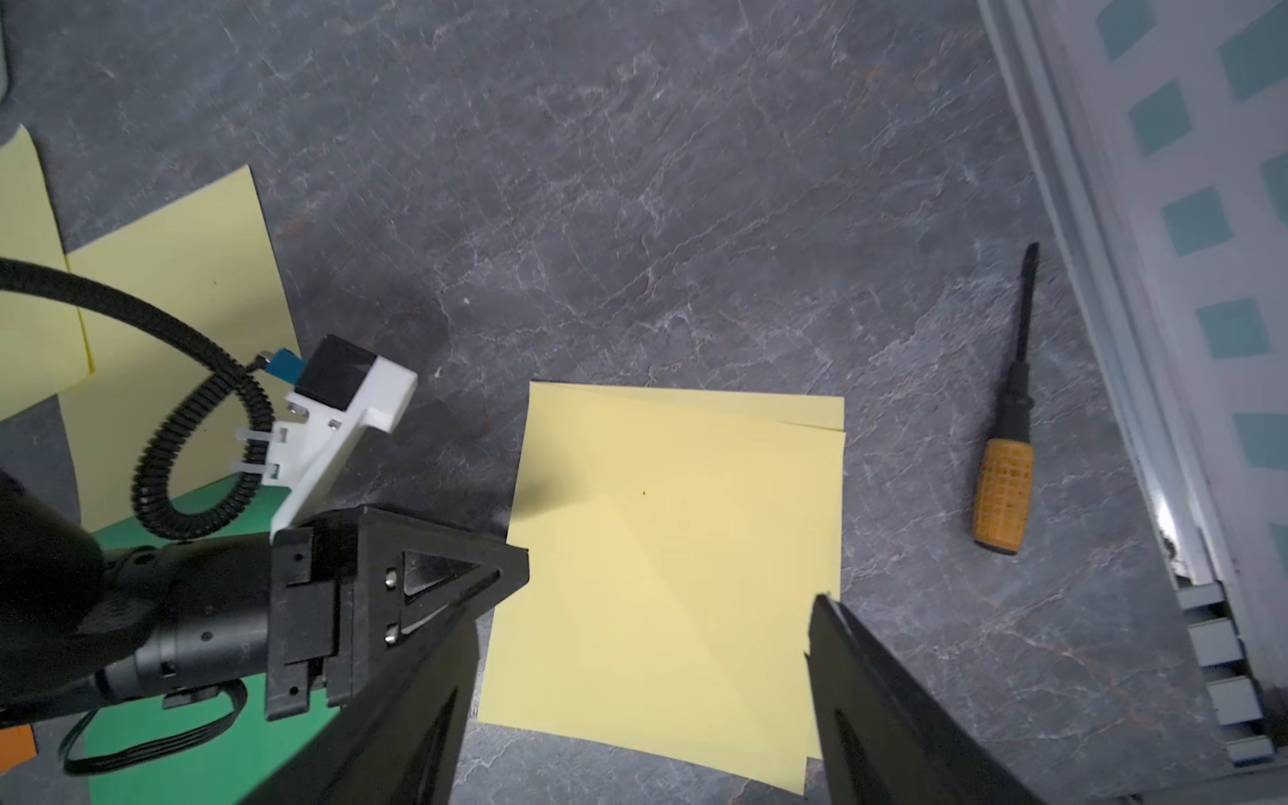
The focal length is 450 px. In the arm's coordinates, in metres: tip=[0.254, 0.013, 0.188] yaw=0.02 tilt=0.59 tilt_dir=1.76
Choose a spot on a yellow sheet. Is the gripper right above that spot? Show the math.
Yellow sheet: pixel (677, 515)
Where the gripper would land: (670, 515)
Gap right in the picture ≈ 0.004 m
Gap up in the picture ≈ 0.000 m
Picture right, in the arm's axes = (cos(yaw), sin(yaw)) = (cos(0.02), sin(0.02)) = (1.000, 0.020)
Picture up, in the arm's axes = (-sin(yaw), cos(yaw)) = (-0.020, 1.000)
Move = gap right · picture right + gap up · picture up = 0.004 · (1.000, 0.020) + 0.000 · (-0.020, 1.000) = (0.004, 0.000) m
Goal = tip + move = (0.254, 0.013) + (0.004, 0.000) = (0.258, 0.013) m
Distance to move = √(0.004² + 0.000²) = 0.004 m
Lined up (within 0.02 m)? 0.004 < 0.02, so yes
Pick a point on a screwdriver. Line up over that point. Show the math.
Screwdriver: pixel (1003, 493)
Where the gripper would land: (670, 515)
Gap right in the picture ≈ 0.175 m
Gap up in the picture ≈ 0.016 m
Picture right, in the arm's axes = (cos(yaw), sin(yaw)) = (cos(0.02), sin(0.02)) = (1.000, 0.020)
Picture up, in the arm's axes = (-sin(yaw), cos(yaw)) = (-0.020, 1.000)
Move = gap right · picture right + gap up · picture up = 0.175 · (1.000, 0.020) + 0.016 · (-0.020, 1.000) = (0.175, 0.019) m
Goal = tip + move = (0.254, 0.013) + (0.175, 0.019) = (0.429, 0.032) m
Distance to move = √(0.175² + 0.019²) = 0.176 m
Already lined up (within 0.02 m)? 0.176 ≥ 0.02, so no
